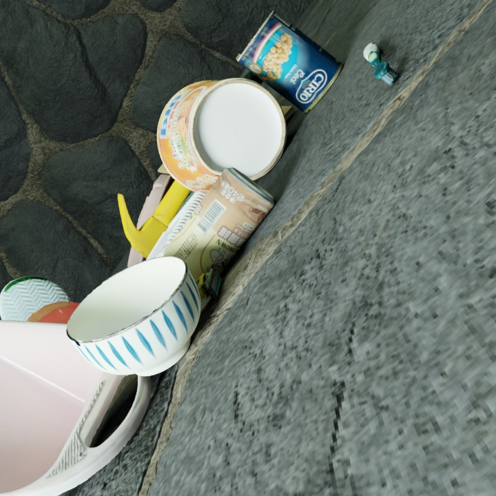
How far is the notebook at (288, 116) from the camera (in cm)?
96.1
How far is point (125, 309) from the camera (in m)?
0.51
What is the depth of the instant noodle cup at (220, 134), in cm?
78.2
